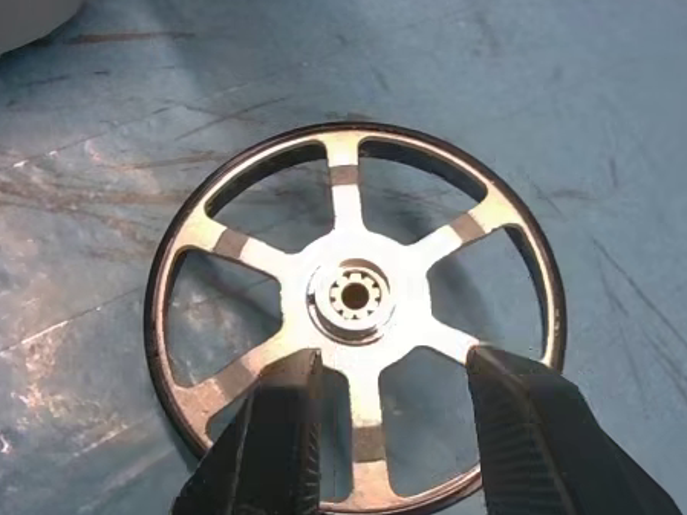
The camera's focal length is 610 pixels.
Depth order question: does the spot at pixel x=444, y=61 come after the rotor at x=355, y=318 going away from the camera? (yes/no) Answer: yes
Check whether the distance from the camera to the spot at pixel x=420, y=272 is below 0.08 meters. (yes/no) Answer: no
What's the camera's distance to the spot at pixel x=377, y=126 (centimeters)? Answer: Approximately 13.4 centimeters.
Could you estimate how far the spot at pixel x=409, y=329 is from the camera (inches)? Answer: 4.6 inches from the camera.
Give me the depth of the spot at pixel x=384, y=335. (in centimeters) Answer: Roughly 11.6 centimeters from the viewpoint.
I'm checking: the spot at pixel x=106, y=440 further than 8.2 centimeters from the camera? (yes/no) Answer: yes
